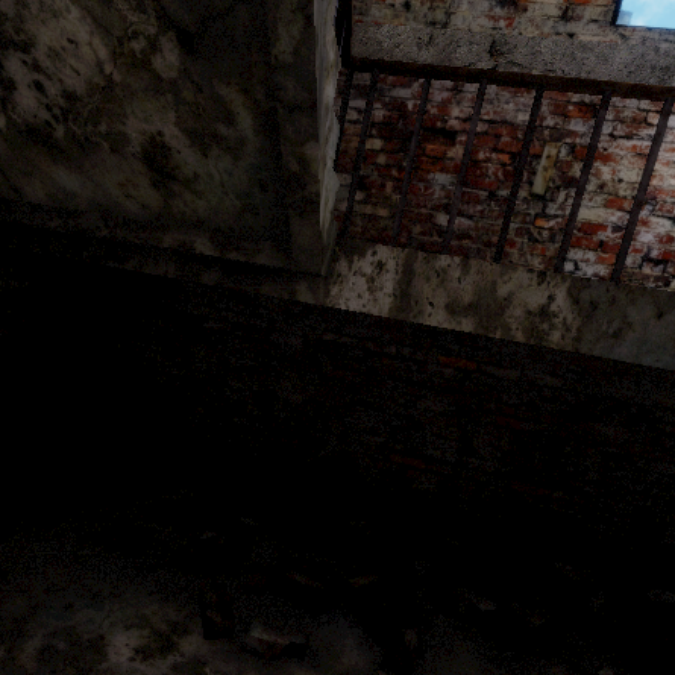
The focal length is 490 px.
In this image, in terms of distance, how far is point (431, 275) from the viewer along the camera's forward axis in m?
2.33

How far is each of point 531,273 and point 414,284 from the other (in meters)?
0.50

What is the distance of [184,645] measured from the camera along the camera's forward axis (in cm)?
186

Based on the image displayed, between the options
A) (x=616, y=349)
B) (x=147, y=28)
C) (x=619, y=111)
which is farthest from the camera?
(x=619, y=111)

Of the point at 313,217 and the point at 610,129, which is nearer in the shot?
the point at 313,217

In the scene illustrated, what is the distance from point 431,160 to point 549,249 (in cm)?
109

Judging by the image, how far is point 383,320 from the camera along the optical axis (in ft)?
13.0

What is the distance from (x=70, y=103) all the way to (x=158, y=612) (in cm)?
212

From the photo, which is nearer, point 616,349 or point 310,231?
point 310,231

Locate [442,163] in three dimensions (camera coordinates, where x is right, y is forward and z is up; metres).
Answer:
(0.75, 3.85, 1.26)

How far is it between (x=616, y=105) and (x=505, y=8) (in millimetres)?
1013

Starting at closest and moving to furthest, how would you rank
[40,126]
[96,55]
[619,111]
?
1. [96,55]
2. [40,126]
3. [619,111]

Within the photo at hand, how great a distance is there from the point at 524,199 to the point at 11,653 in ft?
13.1

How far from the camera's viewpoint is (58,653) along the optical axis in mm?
1669

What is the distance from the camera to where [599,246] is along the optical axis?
12.3ft

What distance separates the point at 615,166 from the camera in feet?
12.2

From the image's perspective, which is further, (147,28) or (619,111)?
(619,111)

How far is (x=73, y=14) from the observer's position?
5.06 ft

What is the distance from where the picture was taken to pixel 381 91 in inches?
153

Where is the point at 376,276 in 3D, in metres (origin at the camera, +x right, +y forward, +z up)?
(0.17, 2.36, 0.27)

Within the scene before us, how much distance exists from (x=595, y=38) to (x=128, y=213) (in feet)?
11.0

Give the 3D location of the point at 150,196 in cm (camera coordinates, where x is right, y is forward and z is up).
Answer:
(-82, 213, 60)

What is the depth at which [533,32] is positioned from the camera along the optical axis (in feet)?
12.3
